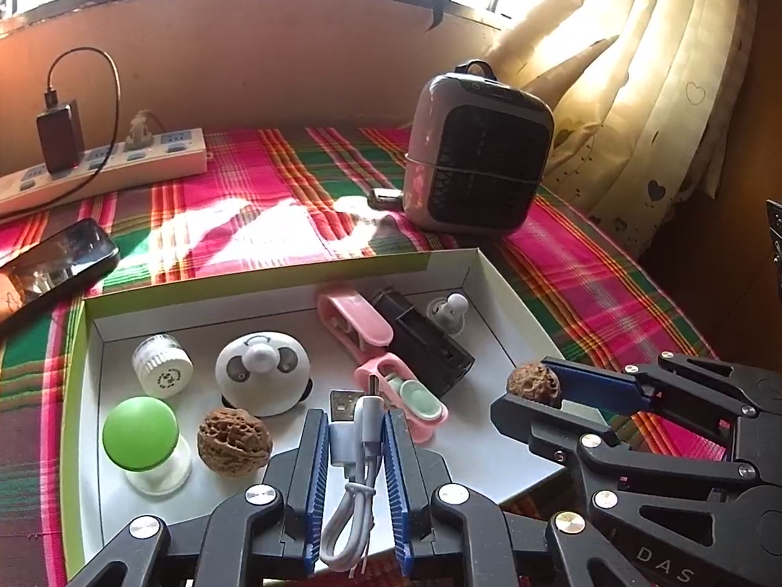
**To touch the white power strip, would the camera have to travel farther than the black phone is from it?
Options: no | yes**
yes

**If every pixel's y is replaced by the image height minus y, which side of the green-capped jar at pixel (x=139, y=439) does the mint insert land on, right or left?
Options: right | left**
right

**If you index the photo as a matrix with rows counted from the top, does the grey portable fan sit in an earlier row than the mint insert?
Options: no | yes**
yes

**From the camera's angle, does the black charger head right if it's pushed away from the grey portable fan?
Options: no | yes**
no

**Which way could the black charger slide in the image and risk hitting the pink clip, right or left?
Options: right | left**
right

**Would the left-right distance between the black phone and the pink clip start shrinking if the black phone rolled toward the left of the picture?
Options: no | yes**
no

